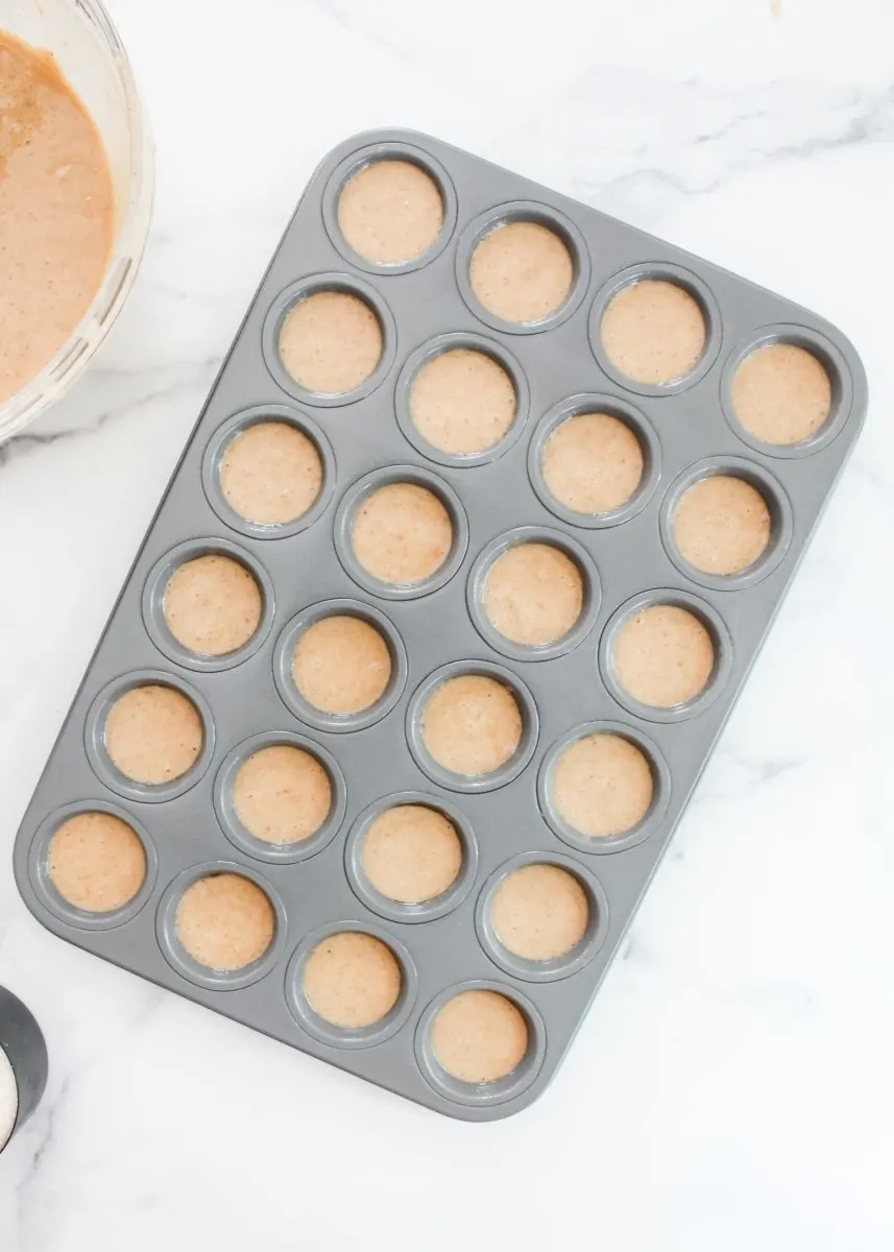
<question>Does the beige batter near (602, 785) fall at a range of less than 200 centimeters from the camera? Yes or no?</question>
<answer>Yes.</answer>
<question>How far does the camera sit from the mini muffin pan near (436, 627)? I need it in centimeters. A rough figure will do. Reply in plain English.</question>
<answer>In this image, the depth of the mini muffin pan near (436, 627) is roughly 81 centimeters.</answer>
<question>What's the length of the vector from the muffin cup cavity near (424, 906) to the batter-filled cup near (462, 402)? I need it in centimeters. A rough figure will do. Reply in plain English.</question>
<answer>A straight line from the muffin cup cavity near (424, 906) to the batter-filled cup near (462, 402) would be 22 centimeters long.</answer>
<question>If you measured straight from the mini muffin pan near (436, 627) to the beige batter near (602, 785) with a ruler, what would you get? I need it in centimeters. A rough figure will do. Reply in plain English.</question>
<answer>The estimated distance from the beige batter near (602, 785) to the mini muffin pan near (436, 627) is 10 centimeters.</answer>
